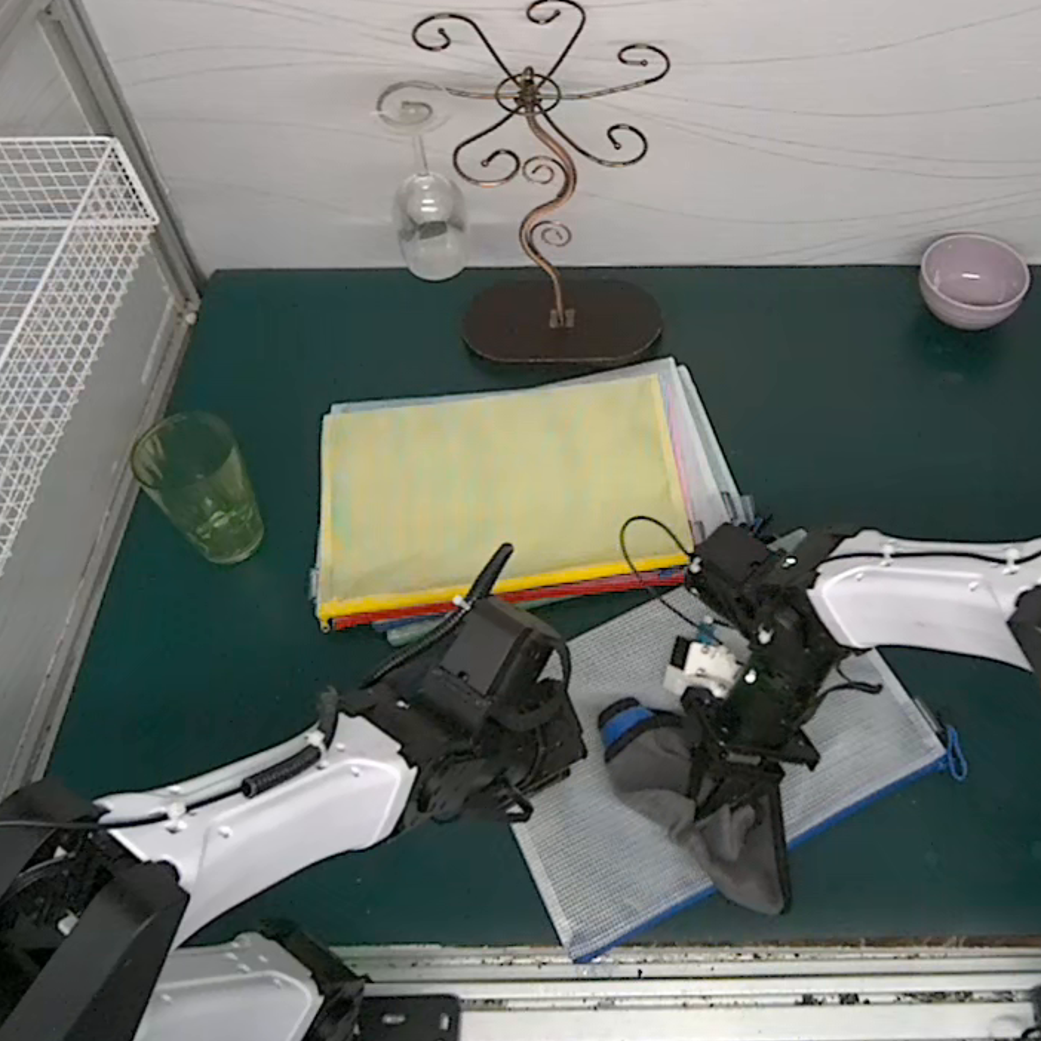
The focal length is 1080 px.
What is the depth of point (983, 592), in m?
0.58
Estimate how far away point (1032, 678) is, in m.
0.54
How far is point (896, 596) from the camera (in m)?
0.64
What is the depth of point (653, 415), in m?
1.11
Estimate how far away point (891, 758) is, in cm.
88.4
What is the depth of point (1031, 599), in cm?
54.4
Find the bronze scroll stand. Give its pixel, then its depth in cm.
(518, 326), 118.0 cm
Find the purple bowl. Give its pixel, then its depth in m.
(970, 281), 1.202 m
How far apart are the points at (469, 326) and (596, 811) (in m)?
0.54
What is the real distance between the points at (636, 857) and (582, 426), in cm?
42.3
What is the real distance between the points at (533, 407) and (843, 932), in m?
0.56
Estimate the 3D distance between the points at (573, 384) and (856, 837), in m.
0.51
